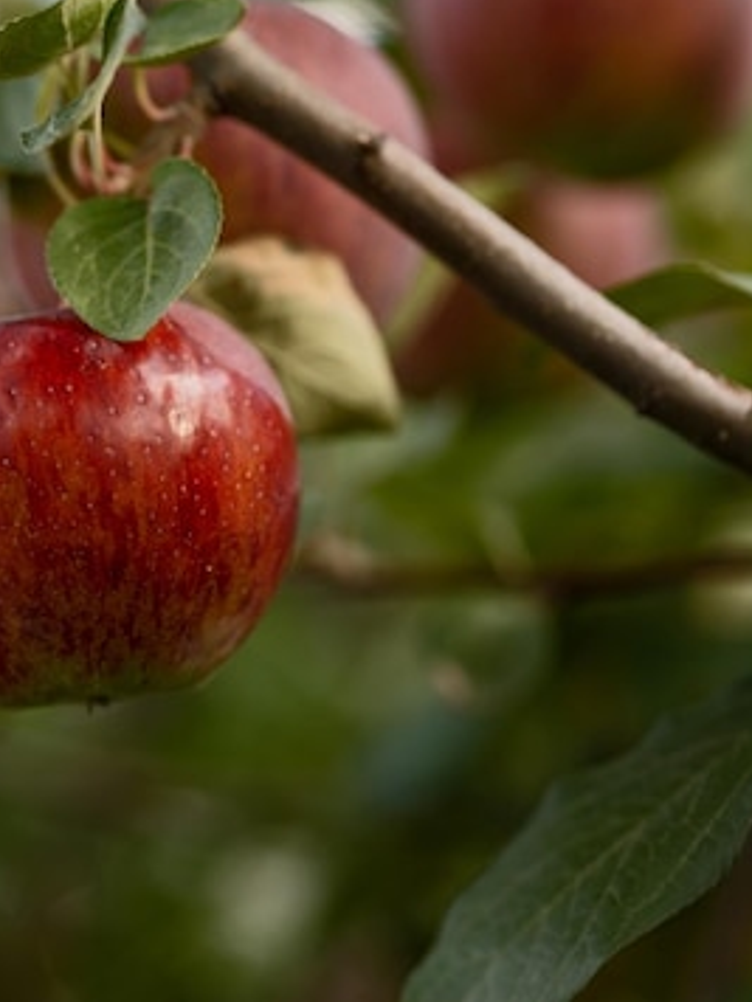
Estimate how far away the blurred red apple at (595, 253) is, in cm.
122.8
